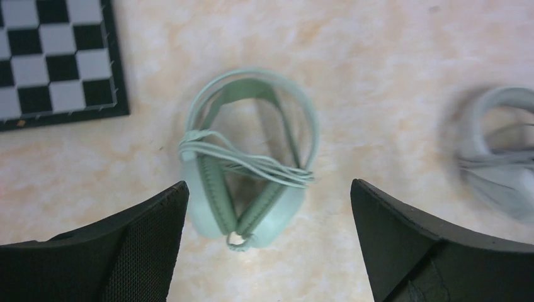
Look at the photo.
Cutting the photo along a vertical line between the mint-green headphones near (210, 160) and the white headphones near (497, 169), which half, right or left, would the white headphones near (497, 169) end up in?
Answer: Right.
If the mint-green headphones near (210, 160) slid into the white headphones near (497, 169), which way would the white headphones near (497, 169) get knocked from the camera's view, right or left?
Answer: Right.
